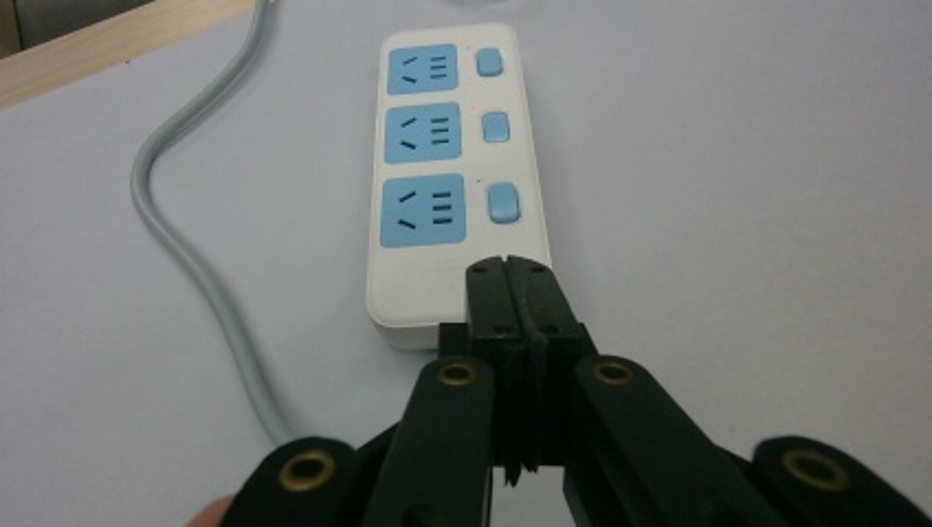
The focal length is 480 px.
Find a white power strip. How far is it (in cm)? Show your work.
Position in the image: (458, 207)
Edge pixels: (374, 186), (537, 186)
Apparent size = 537 - 374 = 163 px
Real size ≈ 6.9 cm
Depth = focal length · real size / apparent size = 480 · 6.9 / 163 = 20.3 cm
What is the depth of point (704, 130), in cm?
24.3
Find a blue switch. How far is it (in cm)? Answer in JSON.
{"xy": [502, 192], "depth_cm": 19.5}
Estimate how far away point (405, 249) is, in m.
0.187
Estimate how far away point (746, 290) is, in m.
0.200
